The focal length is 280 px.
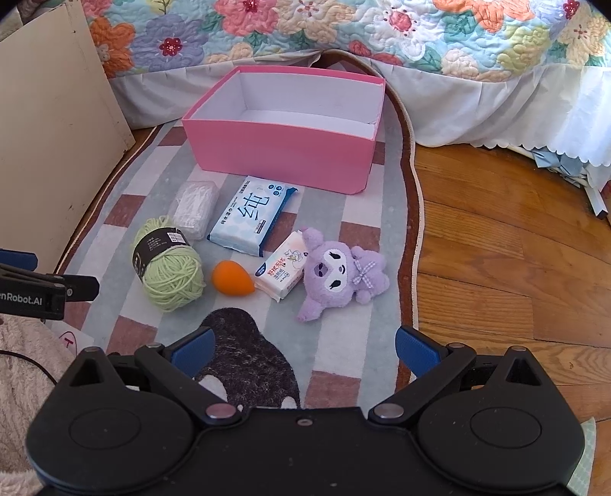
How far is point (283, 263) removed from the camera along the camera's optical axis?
0.346m

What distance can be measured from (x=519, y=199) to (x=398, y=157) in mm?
266

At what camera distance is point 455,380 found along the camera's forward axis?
2.70 inches

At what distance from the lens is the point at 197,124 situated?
0.355m

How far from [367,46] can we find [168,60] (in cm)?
39.9

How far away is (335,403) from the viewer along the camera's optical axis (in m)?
0.284

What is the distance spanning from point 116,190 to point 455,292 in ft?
1.957

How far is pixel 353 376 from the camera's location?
11.76 inches

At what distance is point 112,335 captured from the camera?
308 millimetres

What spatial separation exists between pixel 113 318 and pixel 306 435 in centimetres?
37.6

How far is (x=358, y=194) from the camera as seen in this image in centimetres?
41.9

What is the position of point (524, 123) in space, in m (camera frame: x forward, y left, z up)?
(0.409, -0.468, 0.302)

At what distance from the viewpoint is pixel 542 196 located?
44.1 cm

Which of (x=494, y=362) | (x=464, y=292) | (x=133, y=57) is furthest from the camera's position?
(x=133, y=57)

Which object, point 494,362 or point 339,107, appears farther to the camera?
point 339,107

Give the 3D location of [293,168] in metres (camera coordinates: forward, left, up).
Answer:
(0.396, 0.015, 0.140)

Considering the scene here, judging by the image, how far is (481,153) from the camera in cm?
49.1

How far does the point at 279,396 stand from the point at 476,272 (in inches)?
12.42

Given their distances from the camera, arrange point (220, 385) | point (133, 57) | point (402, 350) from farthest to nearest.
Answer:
point (133, 57), point (220, 385), point (402, 350)

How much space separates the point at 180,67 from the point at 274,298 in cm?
52.3

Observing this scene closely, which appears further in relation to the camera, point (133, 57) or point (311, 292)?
point (133, 57)

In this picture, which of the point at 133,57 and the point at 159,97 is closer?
the point at 133,57

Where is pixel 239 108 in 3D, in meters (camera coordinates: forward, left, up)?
(0.509, 0.134, 0.320)
